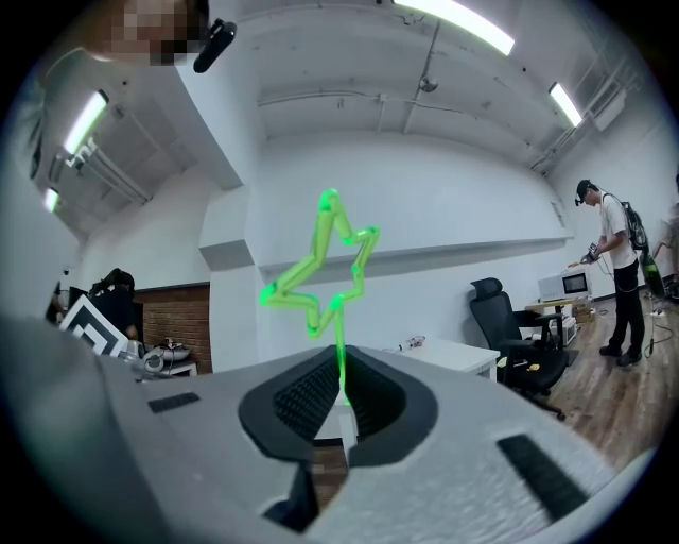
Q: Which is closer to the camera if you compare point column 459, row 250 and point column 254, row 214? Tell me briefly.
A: Should be point column 254, row 214.
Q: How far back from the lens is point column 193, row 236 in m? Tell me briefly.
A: Maybe 1.22 meters.
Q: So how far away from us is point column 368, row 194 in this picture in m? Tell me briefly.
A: Somewhere near 1.34 meters.
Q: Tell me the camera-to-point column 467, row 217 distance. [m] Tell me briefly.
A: I'd estimate 1.31 meters.
